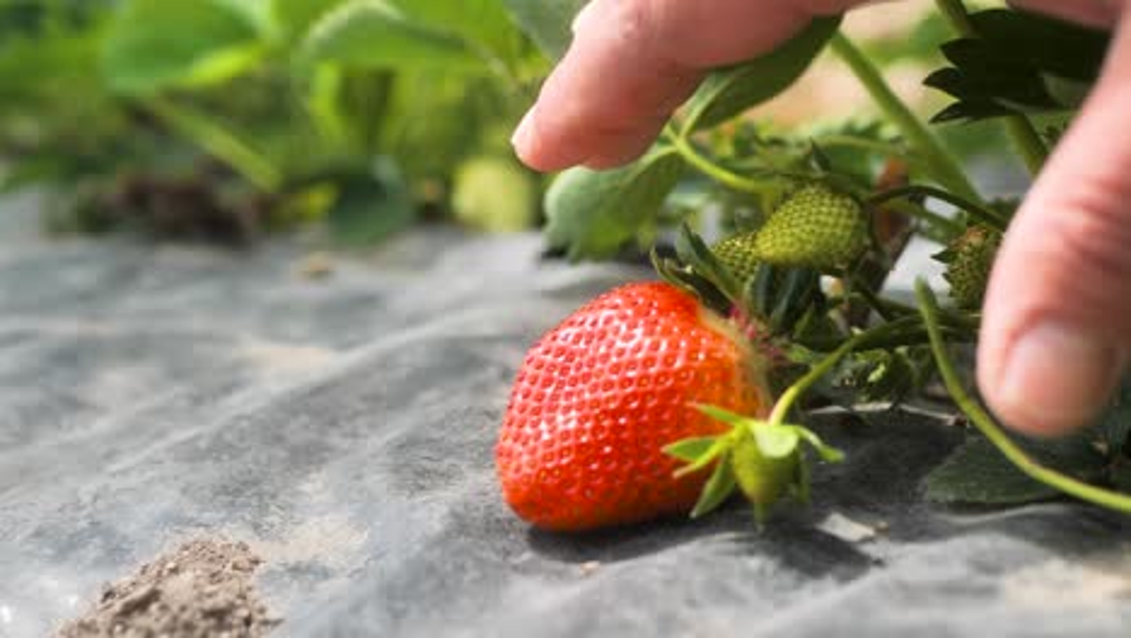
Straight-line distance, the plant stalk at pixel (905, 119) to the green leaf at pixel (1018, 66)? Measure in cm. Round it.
Around 7cm
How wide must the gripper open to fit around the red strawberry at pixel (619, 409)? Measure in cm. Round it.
Around 3cm
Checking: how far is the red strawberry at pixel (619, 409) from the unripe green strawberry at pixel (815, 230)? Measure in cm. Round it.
Around 4cm
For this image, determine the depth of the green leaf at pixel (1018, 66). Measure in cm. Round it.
Around 33cm
